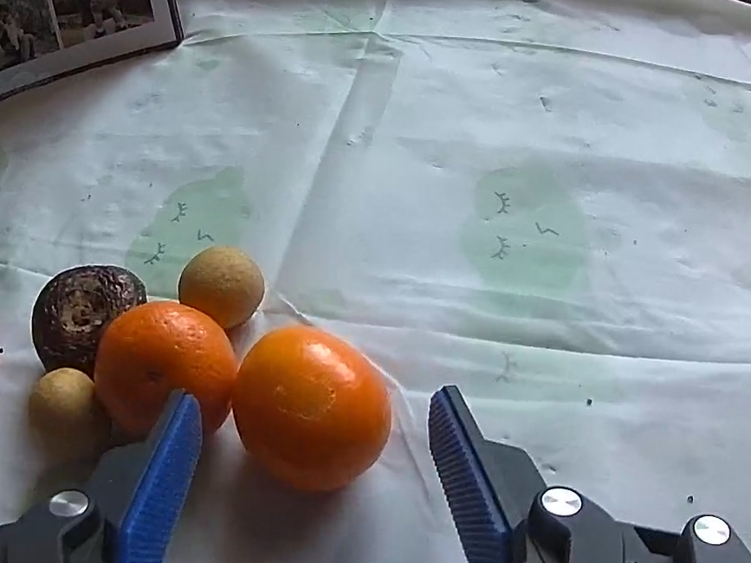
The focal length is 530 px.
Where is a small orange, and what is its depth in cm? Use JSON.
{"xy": [312, 409], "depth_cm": 11.5}
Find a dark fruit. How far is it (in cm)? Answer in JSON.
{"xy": [71, 314], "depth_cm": 15.4}
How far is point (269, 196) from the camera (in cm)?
20.5
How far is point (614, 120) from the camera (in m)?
0.210
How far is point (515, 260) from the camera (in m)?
0.169
